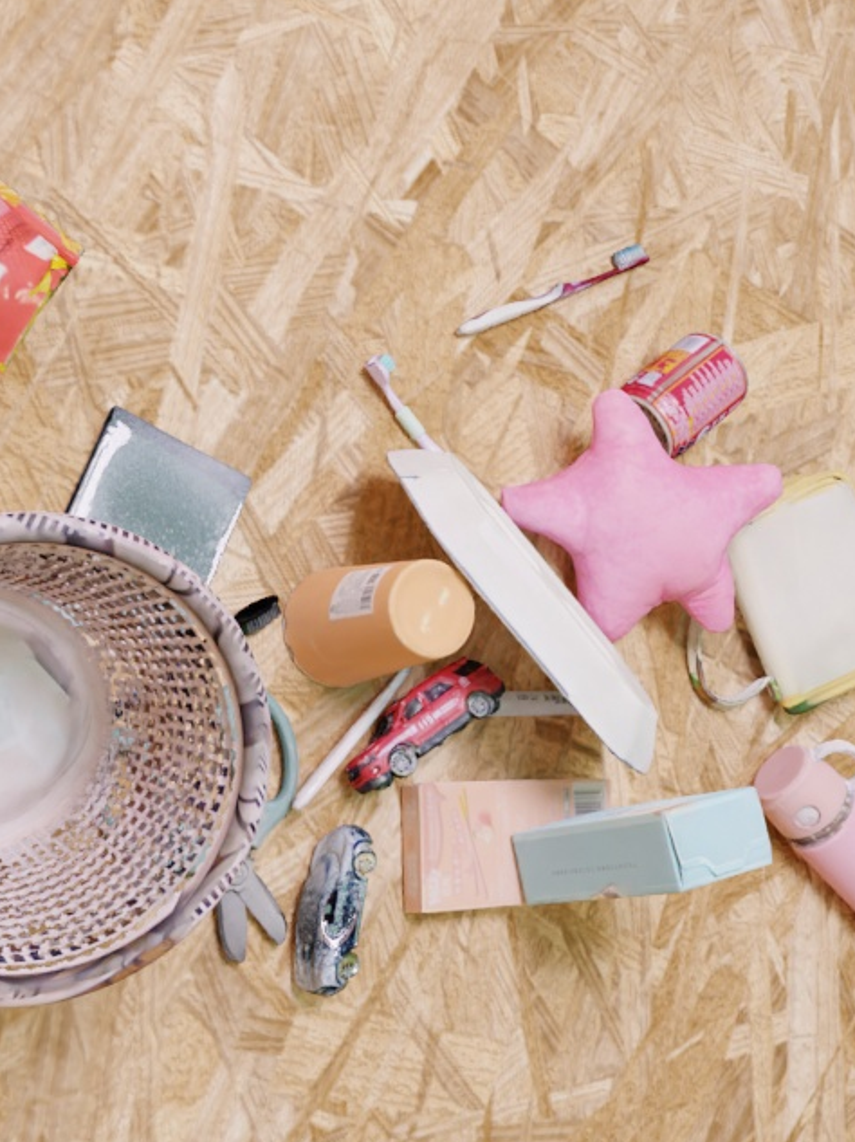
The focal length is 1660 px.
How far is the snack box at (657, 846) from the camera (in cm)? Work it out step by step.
Edge pixels: (518, 872), (768, 830)
Real size ≈ 16.0 cm
Size in pixels = √((768 − 518)² + (872 − 830)²) = 254 px
Distance = focal length × real size / size in pixels = 1660 × 16.0 / 254 = 104.6 cm
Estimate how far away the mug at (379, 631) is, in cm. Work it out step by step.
Edge pixels: (285, 639), (475, 600)
Real size ≈ 11.9 cm
Size in pixels = √((475 − 285)² + (639 − 600)²) = 194 px
Distance = focal length × real size / size in pixels = 1660 × 11.9 / 194 = 101.8 cm
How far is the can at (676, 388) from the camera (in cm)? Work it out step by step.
Edge pixels: (649, 418), (735, 354)
Real size ≈ 7.9 cm
Size in pixels = √((735 − 649)² + (418 − 354)²) = 107 px
Distance = focal length × real size / size in pixels = 1660 × 7.9 / 107 = 122.6 cm
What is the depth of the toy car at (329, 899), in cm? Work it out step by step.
Edge pixels: (346, 824), (317, 994)
Real size ≈ 10.6 cm
Size in pixels = √((346 − 317)² + (994 − 824)²) = 172 px
Distance = focal length × real size / size in pixels = 1660 × 10.6 / 172 = 102.3 cm
